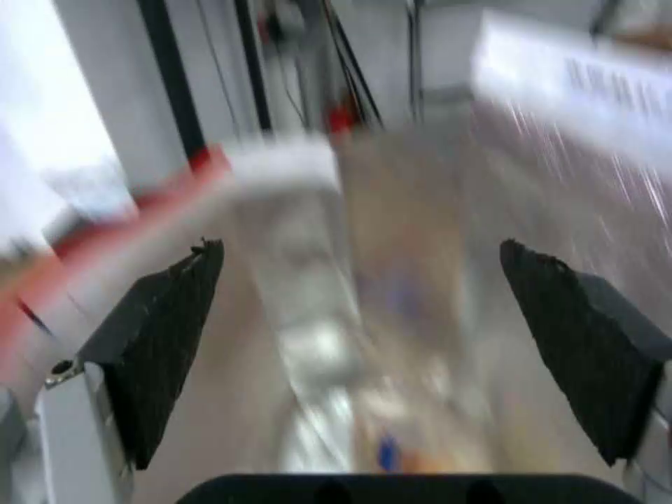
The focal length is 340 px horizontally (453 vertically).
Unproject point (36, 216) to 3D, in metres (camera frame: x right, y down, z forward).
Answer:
(-0.719, -0.060, 0.819)

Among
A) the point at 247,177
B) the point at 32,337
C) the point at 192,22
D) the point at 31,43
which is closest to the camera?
the point at 32,337

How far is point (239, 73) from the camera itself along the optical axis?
1.283 m

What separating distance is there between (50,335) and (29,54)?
66.2cm

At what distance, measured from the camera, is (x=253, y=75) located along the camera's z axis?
1307 mm

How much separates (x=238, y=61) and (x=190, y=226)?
1.148 meters

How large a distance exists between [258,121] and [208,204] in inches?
47.14

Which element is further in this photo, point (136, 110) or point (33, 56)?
point (136, 110)

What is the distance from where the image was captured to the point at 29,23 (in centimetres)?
61.1

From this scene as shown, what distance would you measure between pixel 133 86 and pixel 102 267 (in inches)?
26.83

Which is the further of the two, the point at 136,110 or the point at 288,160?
the point at 136,110

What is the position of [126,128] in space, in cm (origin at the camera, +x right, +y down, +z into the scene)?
(-46.4, -20.2, 75.5)

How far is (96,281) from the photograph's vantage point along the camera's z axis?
0.753 ft

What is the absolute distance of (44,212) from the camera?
811mm

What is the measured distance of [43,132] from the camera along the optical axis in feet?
2.339

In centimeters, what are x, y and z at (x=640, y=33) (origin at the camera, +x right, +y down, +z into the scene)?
(117.7, -62.6, 131.7)

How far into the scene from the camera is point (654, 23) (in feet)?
4.281

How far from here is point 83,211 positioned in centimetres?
70.3

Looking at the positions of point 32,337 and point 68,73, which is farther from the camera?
point 68,73

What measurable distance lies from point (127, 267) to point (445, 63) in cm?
286.4

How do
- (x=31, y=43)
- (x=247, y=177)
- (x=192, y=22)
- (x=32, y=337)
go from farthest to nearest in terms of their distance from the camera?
(x=192, y=22)
(x=31, y=43)
(x=247, y=177)
(x=32, y=337)

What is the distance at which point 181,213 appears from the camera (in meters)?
0.268

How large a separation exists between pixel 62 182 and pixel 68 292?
60.9 centimetres
